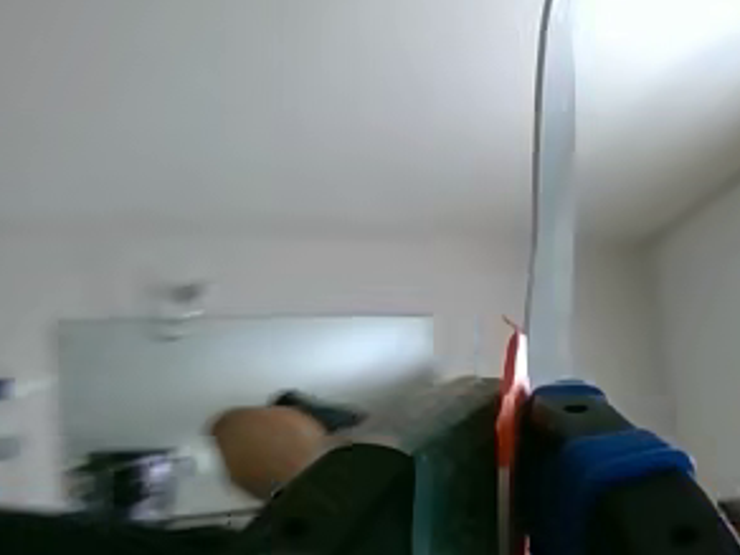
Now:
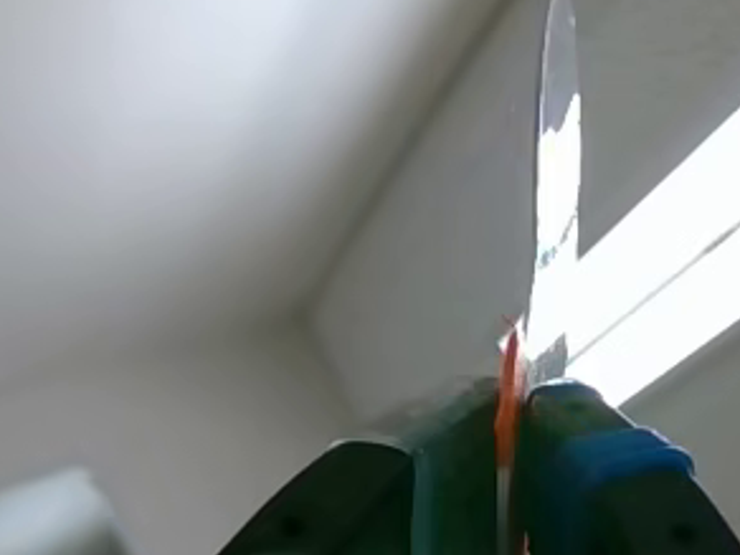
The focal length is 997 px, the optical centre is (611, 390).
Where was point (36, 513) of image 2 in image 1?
[378, 341]
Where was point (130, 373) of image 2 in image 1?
[488, 249]
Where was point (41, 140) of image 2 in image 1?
[517, 27]
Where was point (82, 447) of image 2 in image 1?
[430, 298]
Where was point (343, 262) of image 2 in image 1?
[704, 209]
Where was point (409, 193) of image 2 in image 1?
out of view
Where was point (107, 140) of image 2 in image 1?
[567, 41]
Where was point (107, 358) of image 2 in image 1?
[477, 229]
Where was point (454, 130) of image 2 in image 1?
out of view
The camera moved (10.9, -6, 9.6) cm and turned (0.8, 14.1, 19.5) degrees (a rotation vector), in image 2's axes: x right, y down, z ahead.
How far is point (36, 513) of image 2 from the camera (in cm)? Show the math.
Same point in image 1: (378, 341)
Lens distortion: too large to triangulate
Depth ≈ 218.4 cm
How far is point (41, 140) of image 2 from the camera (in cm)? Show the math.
Same point in image 1: (517, 27)
Lens distortion: too large to triangulate
Depth ≈ 146.3 cm
